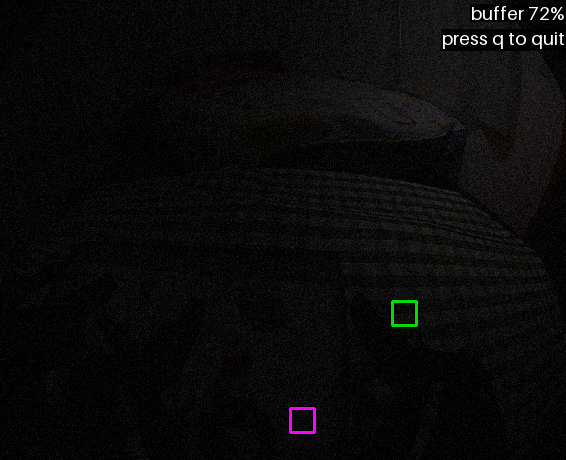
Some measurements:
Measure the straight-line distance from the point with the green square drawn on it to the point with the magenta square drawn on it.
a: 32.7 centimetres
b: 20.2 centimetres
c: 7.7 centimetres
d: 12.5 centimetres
d
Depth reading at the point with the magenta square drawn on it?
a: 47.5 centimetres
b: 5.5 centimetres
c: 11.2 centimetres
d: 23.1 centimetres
c
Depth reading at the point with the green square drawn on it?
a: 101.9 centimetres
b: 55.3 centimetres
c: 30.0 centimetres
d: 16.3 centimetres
d
